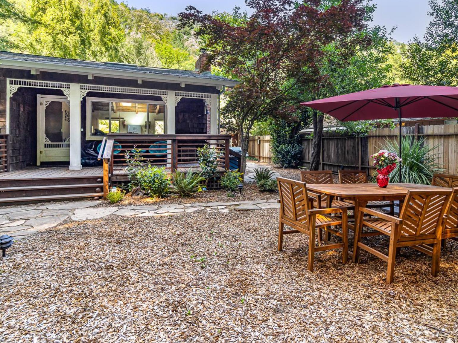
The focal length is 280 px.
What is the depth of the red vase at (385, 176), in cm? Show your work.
Opposite edges: (394, 163), (382, 187)
Physical span ≈ 34.2 cm
Span in the image = √((394 - 382)² + (187 - 163)²) = 27 px
Depth = focal length · physical span / span in the image = 280 · 34.2 / 27 = 354.7 cm
